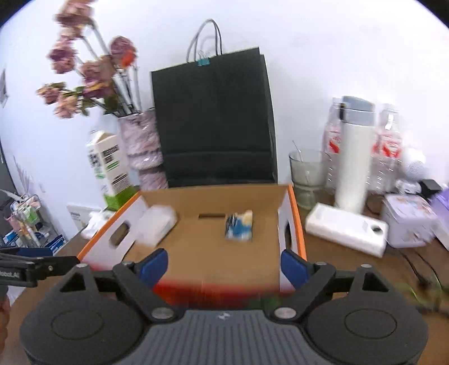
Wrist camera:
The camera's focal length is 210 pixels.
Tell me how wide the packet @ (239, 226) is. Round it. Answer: 5 centimeters
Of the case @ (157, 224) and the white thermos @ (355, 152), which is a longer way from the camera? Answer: The case
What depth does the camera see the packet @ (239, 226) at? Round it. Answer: 36 centimeters
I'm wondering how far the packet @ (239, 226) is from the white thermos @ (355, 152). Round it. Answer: 24 centimeters
